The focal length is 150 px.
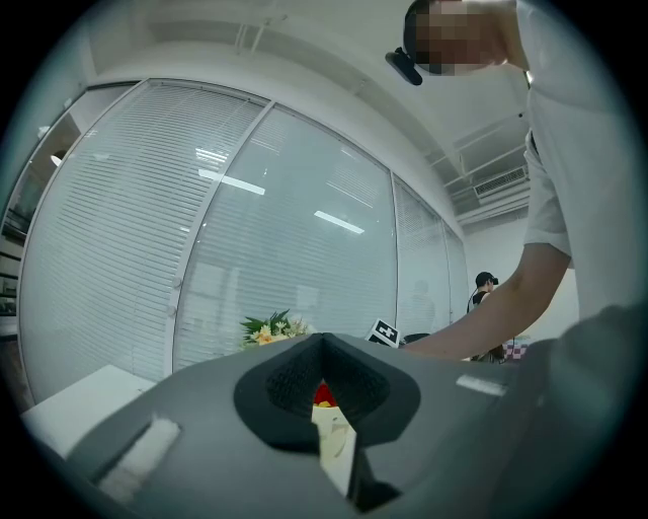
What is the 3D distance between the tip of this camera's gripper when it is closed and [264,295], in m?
0.509

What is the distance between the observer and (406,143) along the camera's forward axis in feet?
5.844

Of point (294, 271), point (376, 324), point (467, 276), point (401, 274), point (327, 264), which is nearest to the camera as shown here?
point (376, 324)

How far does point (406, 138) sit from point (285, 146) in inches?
87.91

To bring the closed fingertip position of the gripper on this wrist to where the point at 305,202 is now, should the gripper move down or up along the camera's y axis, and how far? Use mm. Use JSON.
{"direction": "up", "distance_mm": 332}

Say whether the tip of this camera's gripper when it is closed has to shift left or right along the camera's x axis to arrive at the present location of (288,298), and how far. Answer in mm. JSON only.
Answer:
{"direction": "left", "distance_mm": 158}

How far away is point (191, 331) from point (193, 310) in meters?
0.074

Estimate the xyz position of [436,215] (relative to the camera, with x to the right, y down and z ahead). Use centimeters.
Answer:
(146.4, -56.9, 170.9)

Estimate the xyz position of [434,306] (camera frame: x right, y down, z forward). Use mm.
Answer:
(1031, 452, 1226)

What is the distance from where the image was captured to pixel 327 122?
3.138 feet

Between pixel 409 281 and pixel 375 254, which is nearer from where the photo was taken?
pixel 375 254

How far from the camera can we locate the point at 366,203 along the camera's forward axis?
3.147 feet

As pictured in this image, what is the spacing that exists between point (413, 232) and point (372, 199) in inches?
21.32

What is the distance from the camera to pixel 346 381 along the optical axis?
0.077m

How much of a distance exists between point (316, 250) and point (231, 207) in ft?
1.346

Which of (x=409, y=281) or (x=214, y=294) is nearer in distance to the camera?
(x=214, y=294)

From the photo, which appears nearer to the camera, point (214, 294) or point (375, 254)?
point (214, 294)

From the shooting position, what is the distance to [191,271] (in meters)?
0.430

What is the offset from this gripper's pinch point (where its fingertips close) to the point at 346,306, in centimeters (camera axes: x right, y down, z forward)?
(9.8, 18.3, 62.0)

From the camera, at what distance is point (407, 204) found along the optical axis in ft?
4.259

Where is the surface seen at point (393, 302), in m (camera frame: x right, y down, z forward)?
(0.436, 0.282, 0.913)

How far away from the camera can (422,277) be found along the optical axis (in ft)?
3.865

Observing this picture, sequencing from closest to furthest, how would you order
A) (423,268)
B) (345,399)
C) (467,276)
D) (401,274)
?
1. (345,399)
2. (401,274)
3. (423,268)
4. (467,276)

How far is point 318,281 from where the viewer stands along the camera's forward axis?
679mm

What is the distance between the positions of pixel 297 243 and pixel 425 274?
1.178 metres

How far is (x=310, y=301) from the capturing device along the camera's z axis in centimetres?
64.1

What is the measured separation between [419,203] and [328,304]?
5.025 ft
